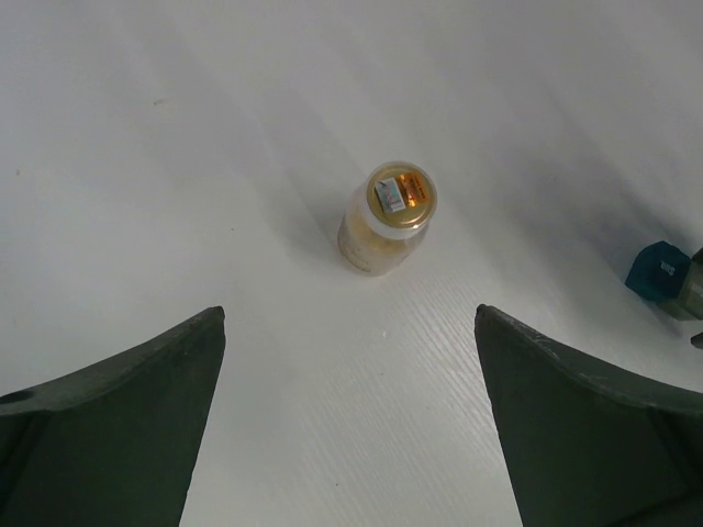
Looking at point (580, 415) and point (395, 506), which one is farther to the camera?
point (395, 506)

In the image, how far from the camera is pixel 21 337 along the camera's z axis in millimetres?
268

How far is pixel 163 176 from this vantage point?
0.305 metres

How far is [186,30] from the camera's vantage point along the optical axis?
33.4 cm

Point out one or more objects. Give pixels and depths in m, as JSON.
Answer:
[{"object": "teal box", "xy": [659, 271], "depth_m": 0.318}, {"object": "vial", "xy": [386, 217], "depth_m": 0.222}]

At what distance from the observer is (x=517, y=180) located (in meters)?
0.343

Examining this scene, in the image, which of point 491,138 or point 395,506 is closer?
point 395,506

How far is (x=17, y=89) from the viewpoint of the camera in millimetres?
305

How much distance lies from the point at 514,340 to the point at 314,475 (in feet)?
0.679

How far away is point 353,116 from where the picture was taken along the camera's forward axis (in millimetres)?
336

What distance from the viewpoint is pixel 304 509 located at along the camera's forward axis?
26.7 cm

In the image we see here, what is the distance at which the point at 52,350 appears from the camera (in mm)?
268

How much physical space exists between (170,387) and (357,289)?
205mm

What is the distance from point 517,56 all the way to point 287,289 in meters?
0.284

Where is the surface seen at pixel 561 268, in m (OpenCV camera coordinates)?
(0.160, 0.001, 0.331)

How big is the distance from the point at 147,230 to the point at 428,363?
0.708 feet

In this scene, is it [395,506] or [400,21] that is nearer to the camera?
[395,506]

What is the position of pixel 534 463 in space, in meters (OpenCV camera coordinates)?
(0.043, 0.047, 0.102)
